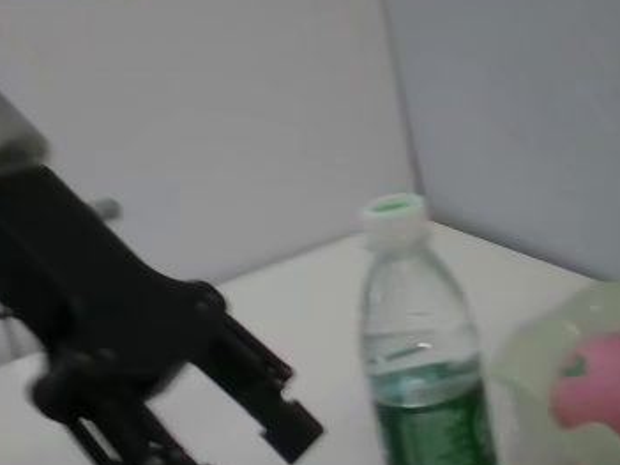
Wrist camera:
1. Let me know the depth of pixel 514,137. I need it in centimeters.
86.2cm.
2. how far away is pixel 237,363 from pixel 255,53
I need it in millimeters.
549mm.
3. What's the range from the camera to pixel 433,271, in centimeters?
51.8cm.
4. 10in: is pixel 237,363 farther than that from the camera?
Yes.
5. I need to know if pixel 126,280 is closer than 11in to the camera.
No.
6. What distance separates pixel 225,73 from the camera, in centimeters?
95.9cm.
